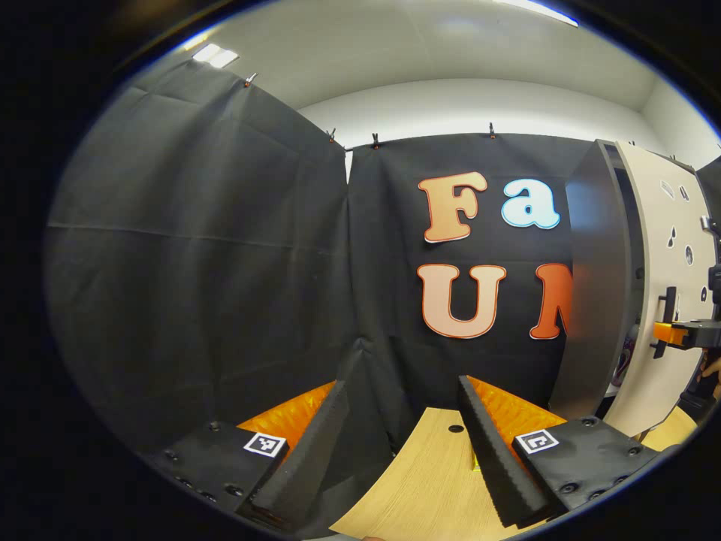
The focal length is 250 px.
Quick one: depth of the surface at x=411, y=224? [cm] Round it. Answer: Approximately 95 cm.
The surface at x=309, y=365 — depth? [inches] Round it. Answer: Approximately 29 in.
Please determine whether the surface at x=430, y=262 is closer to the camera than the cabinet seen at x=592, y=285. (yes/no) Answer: No.
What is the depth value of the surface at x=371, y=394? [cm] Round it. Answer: Approximately 94 cm.
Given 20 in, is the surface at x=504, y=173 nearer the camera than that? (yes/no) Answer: No.
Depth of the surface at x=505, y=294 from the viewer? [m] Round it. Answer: Approximately 0.76 m.
